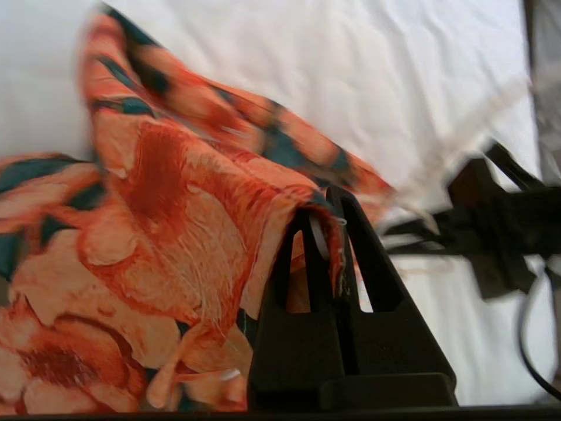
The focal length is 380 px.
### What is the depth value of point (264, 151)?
I'd estimate 14.9 in.

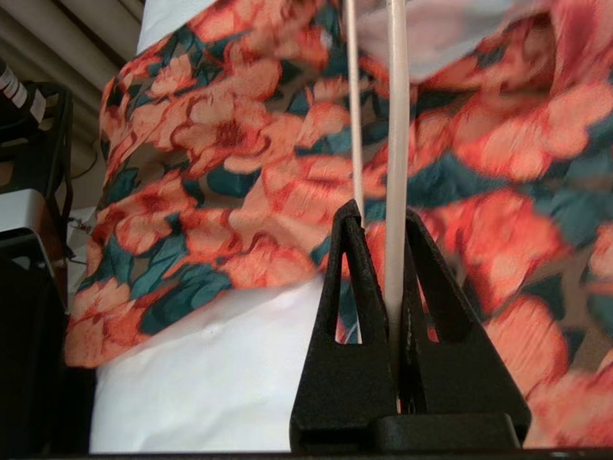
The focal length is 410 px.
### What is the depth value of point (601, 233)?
I'd estimate 7.9 in.

